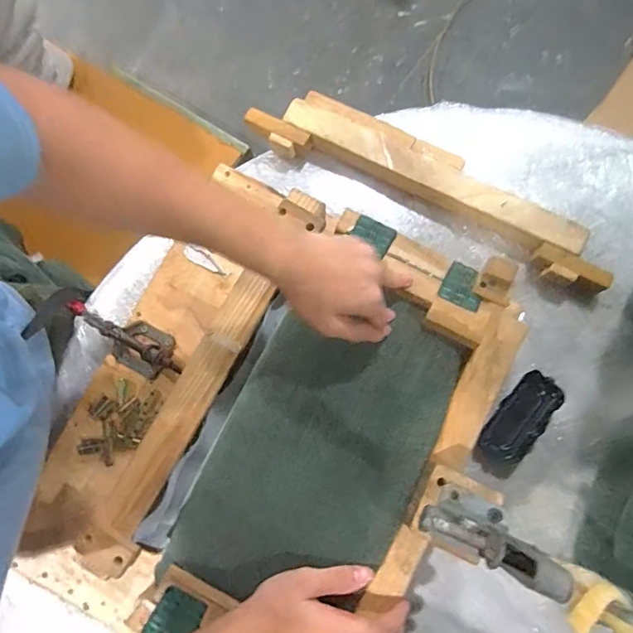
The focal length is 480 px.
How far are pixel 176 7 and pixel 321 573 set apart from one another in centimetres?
178.0

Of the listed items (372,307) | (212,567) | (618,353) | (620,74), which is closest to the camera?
(372,307)

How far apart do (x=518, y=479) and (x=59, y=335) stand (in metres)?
0.589

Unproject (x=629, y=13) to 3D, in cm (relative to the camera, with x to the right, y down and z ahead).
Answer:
(102.2, -99.0, 156.1)

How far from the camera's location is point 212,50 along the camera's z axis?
5.206ft

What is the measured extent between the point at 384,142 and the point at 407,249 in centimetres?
14.9

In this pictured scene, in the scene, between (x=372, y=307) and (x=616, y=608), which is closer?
(x=616, y=608)

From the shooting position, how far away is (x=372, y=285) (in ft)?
1.446

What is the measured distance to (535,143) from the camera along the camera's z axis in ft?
2.097

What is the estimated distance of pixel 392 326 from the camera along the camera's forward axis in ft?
1.743

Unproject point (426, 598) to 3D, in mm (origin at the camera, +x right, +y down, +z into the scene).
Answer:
(125, 320, 543)

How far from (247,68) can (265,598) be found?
1583mm

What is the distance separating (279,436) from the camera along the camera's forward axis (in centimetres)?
50.8

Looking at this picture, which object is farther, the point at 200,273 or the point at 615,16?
the point at 615,16

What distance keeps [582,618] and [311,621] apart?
0.866 feet

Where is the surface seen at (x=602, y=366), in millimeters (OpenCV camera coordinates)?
(352, 62, 588)

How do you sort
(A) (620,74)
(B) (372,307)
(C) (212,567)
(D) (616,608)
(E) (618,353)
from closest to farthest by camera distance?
1. (D) (616,608)
2. (B) (372,307)
3. (C) (212,567)
4. (E) (618,353)
5. (A) (620,74)

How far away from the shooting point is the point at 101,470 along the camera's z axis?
0.561 m

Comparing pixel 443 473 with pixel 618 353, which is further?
pixel 618 353

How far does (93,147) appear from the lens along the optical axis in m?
0.338

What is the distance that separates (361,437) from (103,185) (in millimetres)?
342

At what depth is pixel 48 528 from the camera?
21.59 inches

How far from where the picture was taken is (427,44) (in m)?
1.587
